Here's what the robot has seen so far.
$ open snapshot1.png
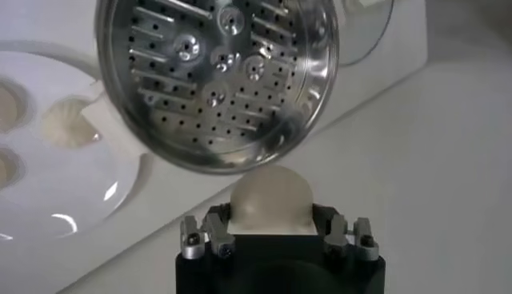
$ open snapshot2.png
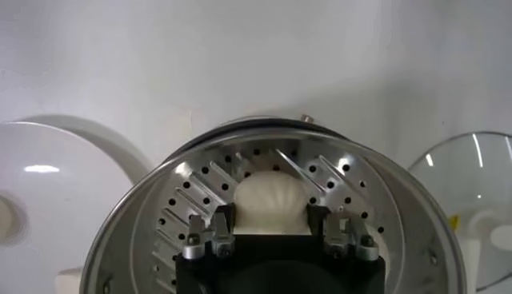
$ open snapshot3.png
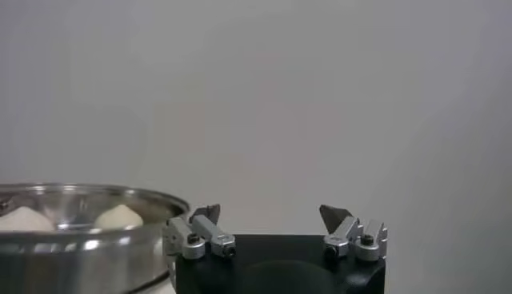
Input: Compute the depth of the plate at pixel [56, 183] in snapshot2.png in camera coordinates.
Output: 380 mm, roughly.
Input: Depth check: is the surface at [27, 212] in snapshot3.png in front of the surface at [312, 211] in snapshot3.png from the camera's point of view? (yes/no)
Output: Yes
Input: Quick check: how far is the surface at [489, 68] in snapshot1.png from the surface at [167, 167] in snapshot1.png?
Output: About 757 mm, straight-line.
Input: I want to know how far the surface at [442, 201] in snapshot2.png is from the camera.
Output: Looks like 447 mm.
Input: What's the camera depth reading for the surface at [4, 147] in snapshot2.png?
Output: It's about 360 mm away.
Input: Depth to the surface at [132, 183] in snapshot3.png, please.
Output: Estimated at 624 mm.
